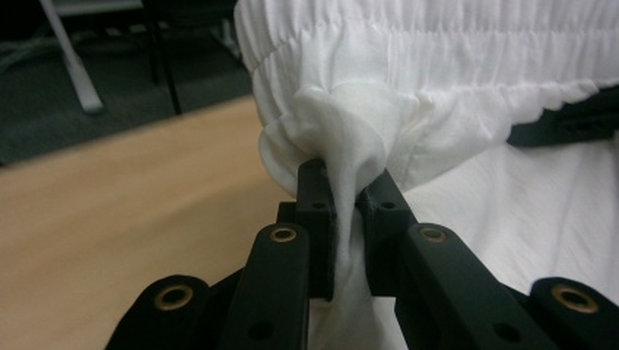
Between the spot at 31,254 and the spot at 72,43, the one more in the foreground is the spot at 31,254.
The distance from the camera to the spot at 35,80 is 1.44 m.
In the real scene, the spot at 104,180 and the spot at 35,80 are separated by 1.61 m, point to point.
